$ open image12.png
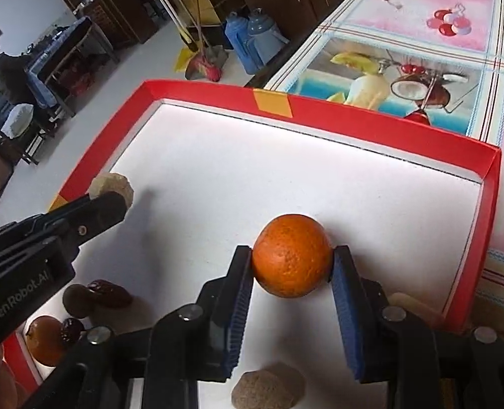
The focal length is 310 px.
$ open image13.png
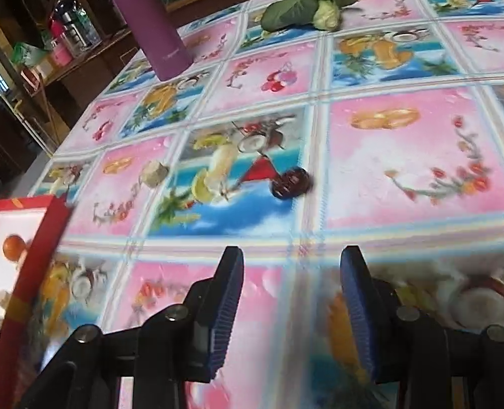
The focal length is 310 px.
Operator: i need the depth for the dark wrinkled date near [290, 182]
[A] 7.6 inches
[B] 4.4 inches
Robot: A
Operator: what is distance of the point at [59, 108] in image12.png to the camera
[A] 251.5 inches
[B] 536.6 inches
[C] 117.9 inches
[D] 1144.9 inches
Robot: C
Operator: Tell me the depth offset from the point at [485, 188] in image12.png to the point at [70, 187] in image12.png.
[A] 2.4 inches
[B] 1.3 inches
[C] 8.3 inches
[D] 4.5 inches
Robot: D
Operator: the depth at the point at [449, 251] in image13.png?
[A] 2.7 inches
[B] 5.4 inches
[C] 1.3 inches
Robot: B
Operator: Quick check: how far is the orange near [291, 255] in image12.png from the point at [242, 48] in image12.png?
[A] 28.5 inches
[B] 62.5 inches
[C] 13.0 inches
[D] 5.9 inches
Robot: B
